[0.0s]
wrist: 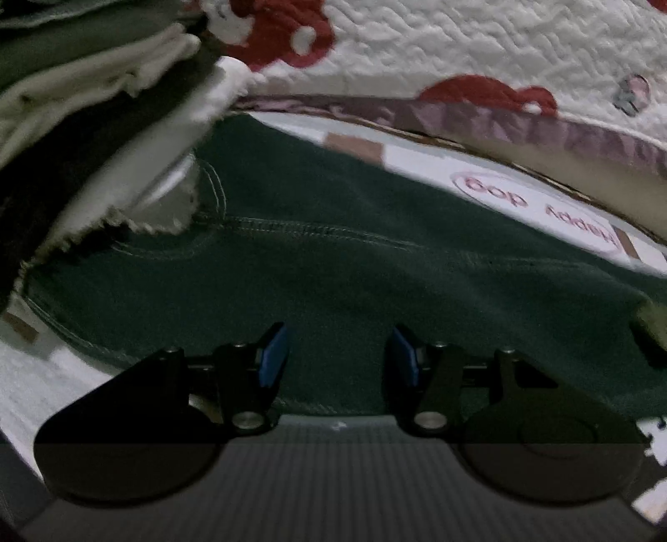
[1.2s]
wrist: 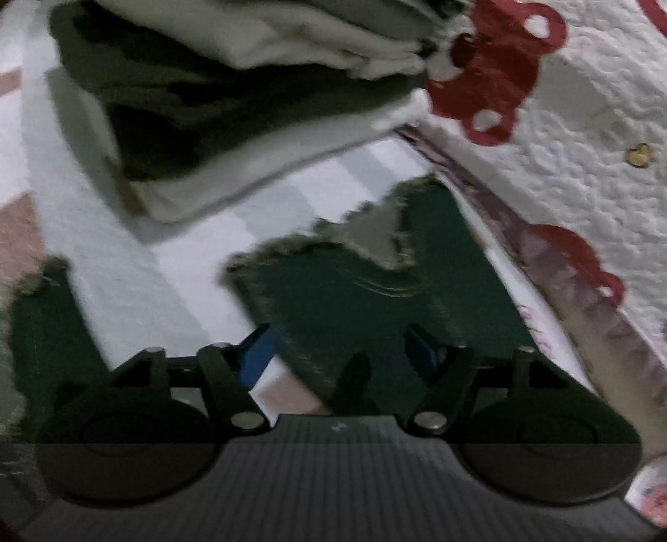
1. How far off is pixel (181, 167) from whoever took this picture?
14.8cm.
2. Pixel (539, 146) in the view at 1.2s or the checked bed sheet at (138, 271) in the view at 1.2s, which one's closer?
The checked bed sheet at (138, 271) in the view at 1.2s.
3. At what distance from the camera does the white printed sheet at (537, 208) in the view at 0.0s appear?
29.7cm.
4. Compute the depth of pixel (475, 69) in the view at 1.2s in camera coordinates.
32.5cm.
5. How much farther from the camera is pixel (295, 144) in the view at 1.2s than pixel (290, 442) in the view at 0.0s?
17.3cm.
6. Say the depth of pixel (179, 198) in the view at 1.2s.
16.1cm.
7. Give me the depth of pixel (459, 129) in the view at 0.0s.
35.0cm.
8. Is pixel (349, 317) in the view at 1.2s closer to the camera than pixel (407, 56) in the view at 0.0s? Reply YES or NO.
YES.
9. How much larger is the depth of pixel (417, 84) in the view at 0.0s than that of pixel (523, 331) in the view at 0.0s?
15.7cm.
